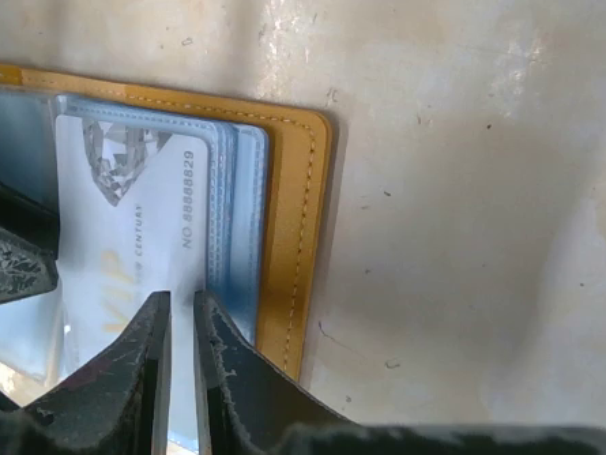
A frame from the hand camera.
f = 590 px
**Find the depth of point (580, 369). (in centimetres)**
Point (580, 369) sits about 12.2 centimeters away.

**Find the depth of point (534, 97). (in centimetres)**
Point (534, 97) sits about 11.5 centimeters away.

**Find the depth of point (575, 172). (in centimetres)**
Point (575, 172) sits about 11.5 centimeters away.

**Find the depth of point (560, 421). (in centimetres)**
Point (560, 421) sits about 12.6 centimeters away.

